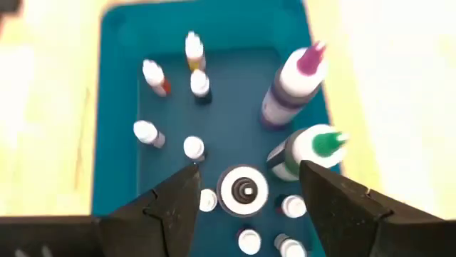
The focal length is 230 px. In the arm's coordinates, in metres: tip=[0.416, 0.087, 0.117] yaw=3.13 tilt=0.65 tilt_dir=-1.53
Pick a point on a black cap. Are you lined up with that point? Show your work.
Black cap: at (246, 192)
Spot straight below the gripper: (248, 174)
Gap right in the picture ≈ -0.002 m
Gap up in the picture ≈ -0.010 m
Picture right, in the arm's axes = (cos(yaw), sin(yaw)) = (cos(3.13), sin(3.13)) = (-1.000, 0.012)
Picture up, in the arm's axes = (-sin(yaw), cos(yaw)) = (-0.012, -1.000)
Move = gap right × picture right + gap up × picture up = -0.002 × (-1.000, 0.012) + (-0.010) × (-0.012, -1.000) = (0.002, 0.010) m
Goal = tip + move = (0.416, 0.087) + (0.002, 0.010) = (0.418, 0.097) m
Distance to move = √(0.002² + 0.010²) = 0.010 m
Lined up (within 0.02 m)? 0.010 < 0.02, so yes
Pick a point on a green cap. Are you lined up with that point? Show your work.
Green cap: at (327, 144)
Spot straight below the gripper: (248, 174)
Gap right in the picture ≈ 0.043 m
Gap up in the picture ≈ 0.015 m
Picture right, in the arm's axes = (cos(yaw), sin(yaw)) = (cos(3.13), sin(3.13)) = (-1.000, 0.012)
Picture up, in the arm's axes = (-sin(yaw), cos(yaw)) = (-0.012, -1.000)
Move = gap right × picture right + gap up × picture up = 0.043 × (-1.000, 0.012) + 0.015 × (-0.012, -1.000) = (-0.043, -0.014) m
Goal = tip + move = (0.416, 0.087) + (-0.043, -0.014) = (0.373, 0.073) m
Distance to move = √((-0.043)² + (-0.014)²) = 0.045 m
Lined up (within 0.02 m)? 0.045 ≥ 0.02, so no
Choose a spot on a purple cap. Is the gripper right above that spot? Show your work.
Purple cap: at (310, 61)
Spot straight below the gripper: (248, 174)
Gap right in the picture ≈ 0.039 m
Gap up in the picture ≈ 0.067 m
Picture right, in the arm's axes = (cos(yaw), sin(yaw)) = (cos(3.13), sin(3.13)) = (-1.000, 0.012)
Picture up, in the arm's axes = (-sin(yaw), cos(yaw)) = (-0.012, -1.000)
Move = gap right × picture right + gap up × picture up = 0.039 × (-1.000, 0.012) + 0.067 × (-0.012, -1.000) = (-0.040, -0.067) m
Goal = tip + move = (0.416, 0.087) + (-0.040, -0.067) = (0.376, 0.020) m
Distance to move = √((-0.040)² + (-0.067)²) = 0.078 m
Lined up (within 0.02 m)? 0.078 ≥ 0.02, so no
